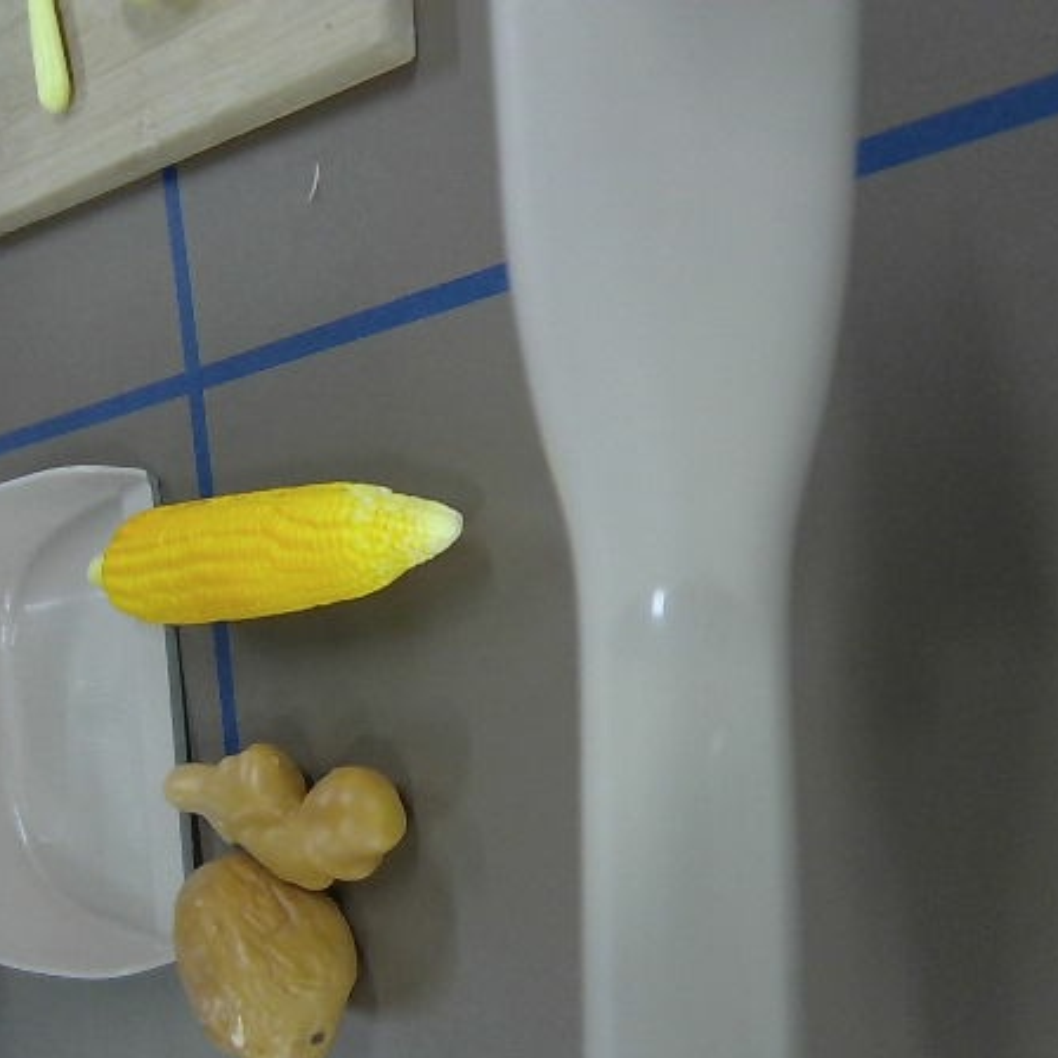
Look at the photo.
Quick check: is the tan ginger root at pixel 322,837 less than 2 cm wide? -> No
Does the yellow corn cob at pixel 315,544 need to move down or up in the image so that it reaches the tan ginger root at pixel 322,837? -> Down
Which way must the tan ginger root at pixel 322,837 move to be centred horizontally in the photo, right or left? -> Right
